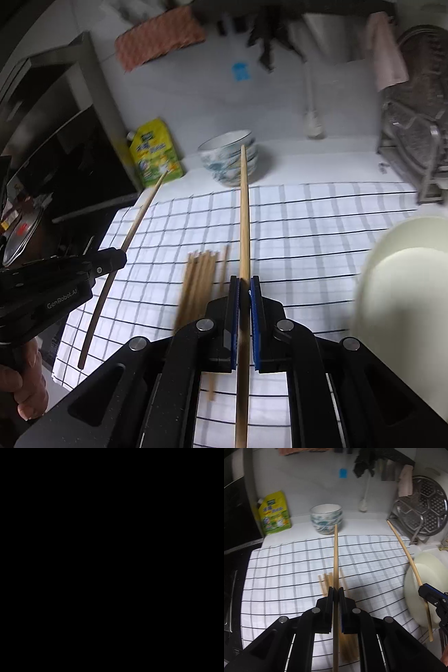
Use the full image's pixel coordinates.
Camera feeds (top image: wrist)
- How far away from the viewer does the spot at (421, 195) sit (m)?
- 0.273 meters
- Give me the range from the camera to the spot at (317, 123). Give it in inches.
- 16.8 inches
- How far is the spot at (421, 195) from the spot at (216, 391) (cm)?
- 47.7 centimeters
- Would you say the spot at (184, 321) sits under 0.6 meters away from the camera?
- yes
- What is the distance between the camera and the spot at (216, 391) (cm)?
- 19.4 centimeters
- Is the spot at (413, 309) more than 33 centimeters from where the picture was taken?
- no
